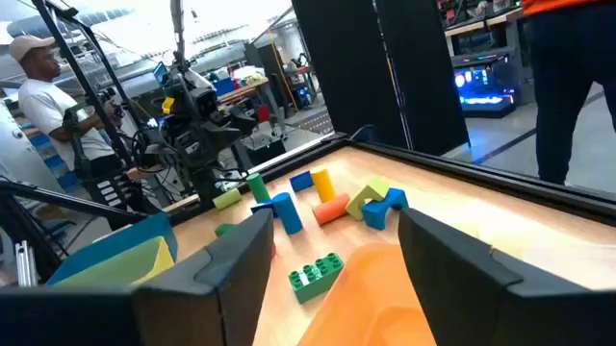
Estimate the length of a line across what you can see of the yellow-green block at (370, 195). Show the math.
True size ~ 7.2 cm
Edges: (351, 215), (384, 181)
Apparent size = sqrt((384 - 351)**2 + (215 - 181)**2) = 47 px
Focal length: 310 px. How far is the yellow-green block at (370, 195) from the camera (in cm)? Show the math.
Depth = focal length * true size / apparent size = 310 * 7.2 / 47 = 47.5 cm
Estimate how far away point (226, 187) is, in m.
0.774
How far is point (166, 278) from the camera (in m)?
0.060
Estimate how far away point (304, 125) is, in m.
3.517
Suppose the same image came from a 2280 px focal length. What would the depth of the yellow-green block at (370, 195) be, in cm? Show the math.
Depth = focal length * true size / apparent size = 2280 * 7.2 / 47 = 349.3 cm
